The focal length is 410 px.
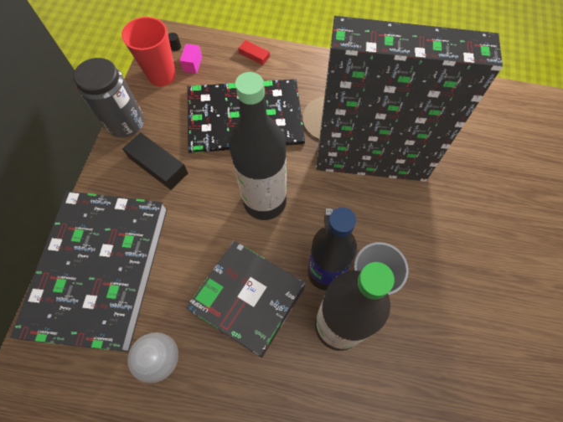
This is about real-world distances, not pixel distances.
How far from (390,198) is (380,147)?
4.39 inches

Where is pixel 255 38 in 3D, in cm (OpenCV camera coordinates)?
(-5.4, -36.3, 86.7)

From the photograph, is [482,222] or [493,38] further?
[482,222]

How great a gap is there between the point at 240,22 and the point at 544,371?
6.556ft

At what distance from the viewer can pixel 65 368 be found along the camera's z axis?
0.62 meters

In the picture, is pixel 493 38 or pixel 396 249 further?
pixel 396 249

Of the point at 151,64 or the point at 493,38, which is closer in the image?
the point at 493,38

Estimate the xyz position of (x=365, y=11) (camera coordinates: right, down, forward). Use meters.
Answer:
(0.440, -1.042, 2.102)

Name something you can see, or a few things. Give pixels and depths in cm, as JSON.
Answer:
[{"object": "box", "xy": [400, 95], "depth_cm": 52.7}, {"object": "block", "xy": [191, 59], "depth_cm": 80.8}, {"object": "jar", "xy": [109, 96], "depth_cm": 67.0}]

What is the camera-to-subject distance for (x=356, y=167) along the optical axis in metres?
0.71

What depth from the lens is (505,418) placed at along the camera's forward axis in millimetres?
573

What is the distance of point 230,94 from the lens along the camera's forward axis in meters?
0.80

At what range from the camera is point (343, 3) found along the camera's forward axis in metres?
2.12

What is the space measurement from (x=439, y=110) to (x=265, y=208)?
11.79 inches

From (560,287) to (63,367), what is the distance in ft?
2.58

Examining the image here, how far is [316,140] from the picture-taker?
76.6cm

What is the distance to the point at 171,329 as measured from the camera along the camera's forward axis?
0.64 metres

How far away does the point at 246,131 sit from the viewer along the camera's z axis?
0.50 metres
